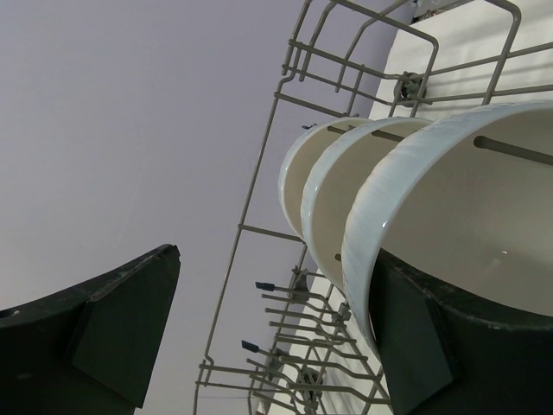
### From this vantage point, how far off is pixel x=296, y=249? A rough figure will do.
~57 cm.

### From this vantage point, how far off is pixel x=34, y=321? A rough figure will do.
~7 cm.

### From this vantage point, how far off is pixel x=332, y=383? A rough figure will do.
~40 cm.

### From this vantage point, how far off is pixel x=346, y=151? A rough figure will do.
~20 cm.

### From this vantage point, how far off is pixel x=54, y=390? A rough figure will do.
~7 cm.

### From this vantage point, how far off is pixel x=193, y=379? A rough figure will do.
~63 cm.

